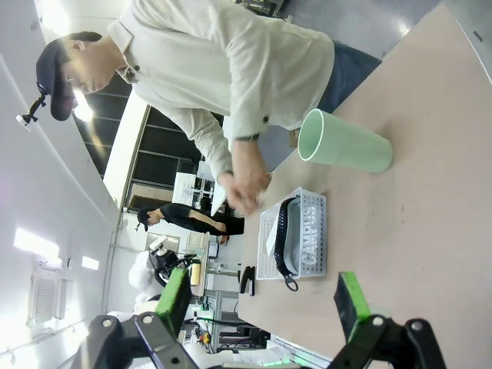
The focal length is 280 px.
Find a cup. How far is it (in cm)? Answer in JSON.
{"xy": [342, 142], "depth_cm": 41.5}
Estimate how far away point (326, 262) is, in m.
0.61
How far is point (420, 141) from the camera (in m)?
0.39
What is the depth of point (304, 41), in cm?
67.5
